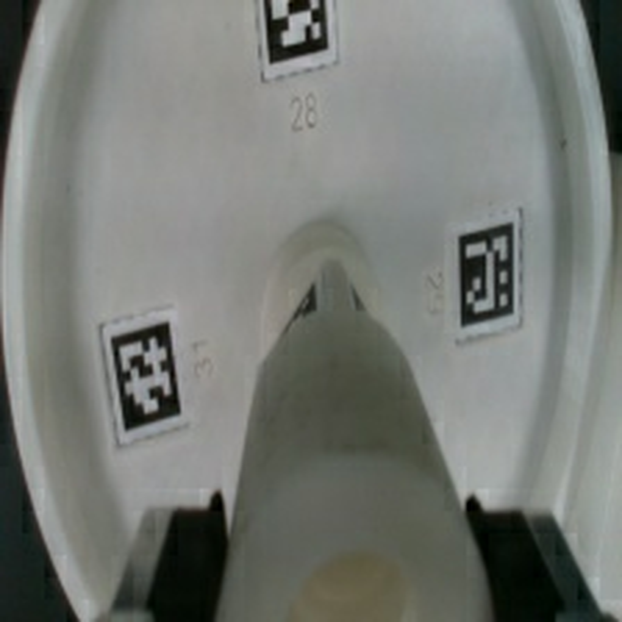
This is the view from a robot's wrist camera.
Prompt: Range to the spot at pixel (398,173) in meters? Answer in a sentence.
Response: It's roughly 0.155 meters from the lens.

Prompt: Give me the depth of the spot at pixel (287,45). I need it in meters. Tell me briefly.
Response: Somewhere near 0.145 meters.

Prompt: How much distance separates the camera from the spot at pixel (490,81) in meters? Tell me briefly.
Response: Roughly 0.153 meters from the viewpoint.

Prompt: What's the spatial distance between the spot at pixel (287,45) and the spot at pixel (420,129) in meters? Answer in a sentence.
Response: The distance is about 0.049 meters.

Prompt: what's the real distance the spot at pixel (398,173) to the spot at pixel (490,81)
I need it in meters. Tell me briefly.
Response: Just about 0.036 meters.

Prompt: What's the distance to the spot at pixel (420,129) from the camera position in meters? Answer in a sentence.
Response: The spot at pixel (420,129) sits about 0.153 meters away.

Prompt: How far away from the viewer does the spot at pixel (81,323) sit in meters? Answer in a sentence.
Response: The camera is 0.151 meters from the spot at pixel (81,323).

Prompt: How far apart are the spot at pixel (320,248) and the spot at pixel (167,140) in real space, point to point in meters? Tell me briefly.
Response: approx 0.055 meters

